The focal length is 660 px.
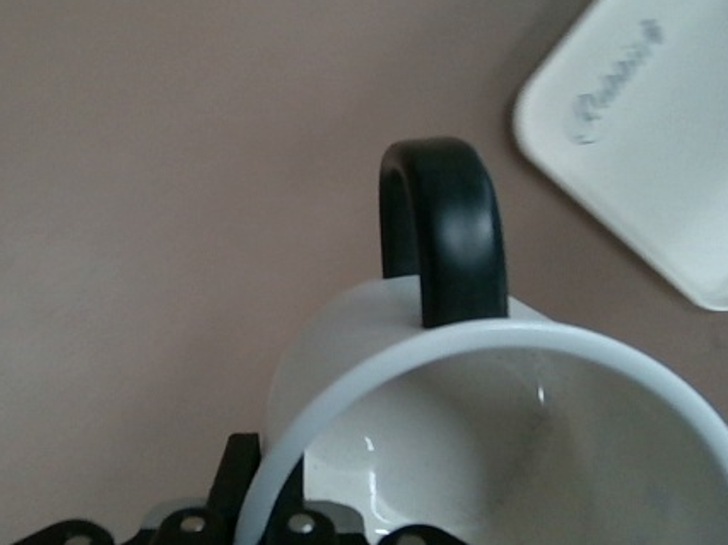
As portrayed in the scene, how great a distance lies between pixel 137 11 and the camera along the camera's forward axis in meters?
0.379

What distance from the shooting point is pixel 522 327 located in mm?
121

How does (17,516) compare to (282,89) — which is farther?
(17,516)

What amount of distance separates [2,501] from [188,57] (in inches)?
12.64

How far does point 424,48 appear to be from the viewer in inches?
16.24

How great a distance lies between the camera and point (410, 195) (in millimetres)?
127

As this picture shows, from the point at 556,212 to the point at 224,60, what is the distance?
237 mm

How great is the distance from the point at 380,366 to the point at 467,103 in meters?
0.336

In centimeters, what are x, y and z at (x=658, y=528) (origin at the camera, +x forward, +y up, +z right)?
(15.8, -5.8, 6.6)

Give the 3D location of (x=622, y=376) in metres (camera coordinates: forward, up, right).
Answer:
(0.131, -0.020, 0.049)

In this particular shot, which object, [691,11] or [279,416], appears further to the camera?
[691,11]

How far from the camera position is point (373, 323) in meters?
0.138

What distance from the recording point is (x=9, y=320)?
1.335 ft

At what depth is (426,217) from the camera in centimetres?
12.3

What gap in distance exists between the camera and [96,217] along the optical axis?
40.2 centimetres

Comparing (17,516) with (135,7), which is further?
(17,516)

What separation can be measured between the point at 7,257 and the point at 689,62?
45.4cm
